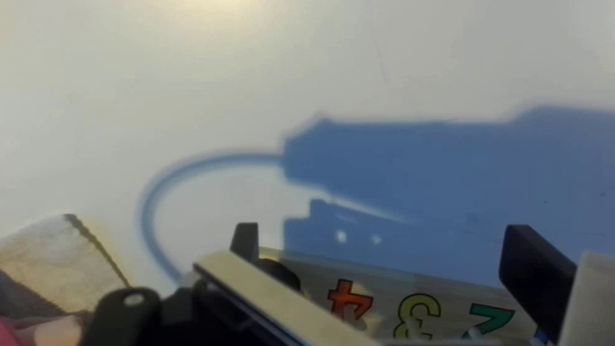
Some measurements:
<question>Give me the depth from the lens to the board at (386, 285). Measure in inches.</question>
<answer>11.5</answer>
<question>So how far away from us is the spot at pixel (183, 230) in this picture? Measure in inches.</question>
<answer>11.4</answer>
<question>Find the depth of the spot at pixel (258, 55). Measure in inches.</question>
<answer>10.2</answer>
